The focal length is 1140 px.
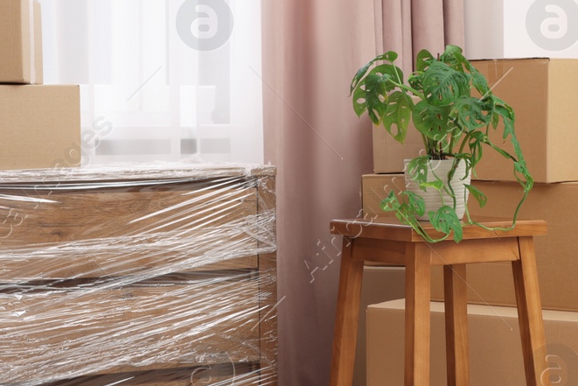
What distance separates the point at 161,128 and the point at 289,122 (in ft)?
1.15

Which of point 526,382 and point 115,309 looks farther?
point 115,309

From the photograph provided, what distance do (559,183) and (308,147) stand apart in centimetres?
99

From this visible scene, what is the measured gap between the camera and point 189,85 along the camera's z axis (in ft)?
9.62

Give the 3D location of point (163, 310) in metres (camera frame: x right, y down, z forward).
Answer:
(-0.26, 0.25, 2.43)

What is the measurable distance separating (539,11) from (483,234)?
1.27 metres

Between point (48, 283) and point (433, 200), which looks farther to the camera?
point (48, 283)

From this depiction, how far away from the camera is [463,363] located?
212 cm

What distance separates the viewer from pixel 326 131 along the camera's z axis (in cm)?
303

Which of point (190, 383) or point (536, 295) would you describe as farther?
point (190, 383)

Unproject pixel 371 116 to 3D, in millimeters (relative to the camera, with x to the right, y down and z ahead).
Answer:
(139, -128, 1911)

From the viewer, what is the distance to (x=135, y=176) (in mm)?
2405

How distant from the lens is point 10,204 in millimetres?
2335

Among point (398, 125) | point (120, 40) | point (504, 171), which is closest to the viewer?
point (398, 125)

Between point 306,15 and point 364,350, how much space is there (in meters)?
0.91

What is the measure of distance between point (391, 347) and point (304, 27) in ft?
3.49

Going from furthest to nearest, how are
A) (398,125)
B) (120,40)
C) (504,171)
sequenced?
(120,40), (504,171), (398,125)

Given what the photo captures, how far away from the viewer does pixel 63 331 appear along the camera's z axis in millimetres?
2370

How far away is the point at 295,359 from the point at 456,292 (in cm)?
101

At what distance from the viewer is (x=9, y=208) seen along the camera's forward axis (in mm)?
2334

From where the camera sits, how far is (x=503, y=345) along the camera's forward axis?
2.19 meters

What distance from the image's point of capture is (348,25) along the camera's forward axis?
301 cm

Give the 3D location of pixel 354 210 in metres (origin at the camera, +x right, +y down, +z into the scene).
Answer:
(0.18, 0.05, 3.08)
